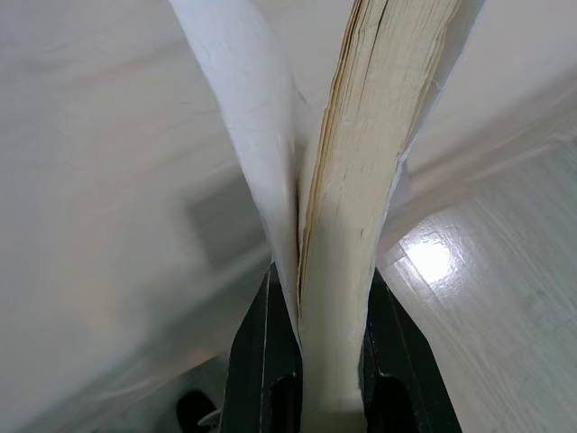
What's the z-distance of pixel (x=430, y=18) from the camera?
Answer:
2.5 inches
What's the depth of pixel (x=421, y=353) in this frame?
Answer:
2.6 inches
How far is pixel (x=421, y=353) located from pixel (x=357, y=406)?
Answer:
0.6 inches
